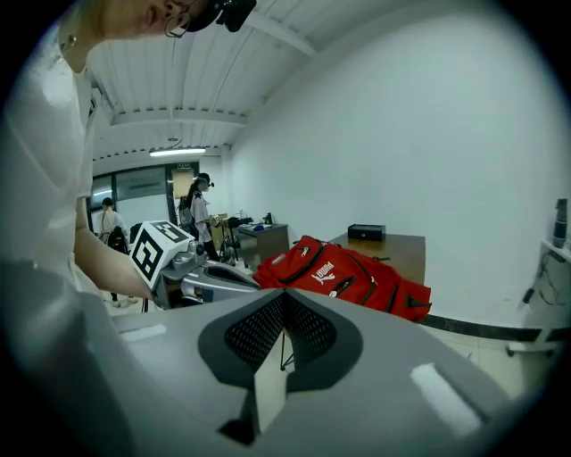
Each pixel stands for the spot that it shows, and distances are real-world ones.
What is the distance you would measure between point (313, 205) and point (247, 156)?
1895mm

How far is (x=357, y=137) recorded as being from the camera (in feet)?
2.876

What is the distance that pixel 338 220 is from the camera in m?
1.204

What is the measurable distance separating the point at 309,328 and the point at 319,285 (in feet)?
0.948

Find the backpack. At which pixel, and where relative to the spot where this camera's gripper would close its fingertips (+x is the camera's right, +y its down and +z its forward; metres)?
(343, 277), offset (0.171, 0.092, 0.253)

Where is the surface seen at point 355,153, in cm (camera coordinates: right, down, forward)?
(55.3, -59.0, 92.9)

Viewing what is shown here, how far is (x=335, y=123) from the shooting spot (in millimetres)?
982

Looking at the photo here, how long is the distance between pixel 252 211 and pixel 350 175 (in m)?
2.054

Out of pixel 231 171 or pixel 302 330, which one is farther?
pixel 231 171

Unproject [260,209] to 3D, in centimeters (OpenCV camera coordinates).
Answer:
(-47.8, -32.1, 241.3)

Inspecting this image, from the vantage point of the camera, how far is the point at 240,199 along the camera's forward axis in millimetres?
3129

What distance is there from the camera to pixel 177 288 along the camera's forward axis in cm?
14.5

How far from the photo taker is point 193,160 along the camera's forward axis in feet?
10.837

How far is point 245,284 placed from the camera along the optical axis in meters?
0.175

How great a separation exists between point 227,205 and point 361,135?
12.573 feet

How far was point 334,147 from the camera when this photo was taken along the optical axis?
1064 millimetres

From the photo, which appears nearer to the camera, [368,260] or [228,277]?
[228,277]

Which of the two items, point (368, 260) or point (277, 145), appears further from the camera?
point (277, 145)
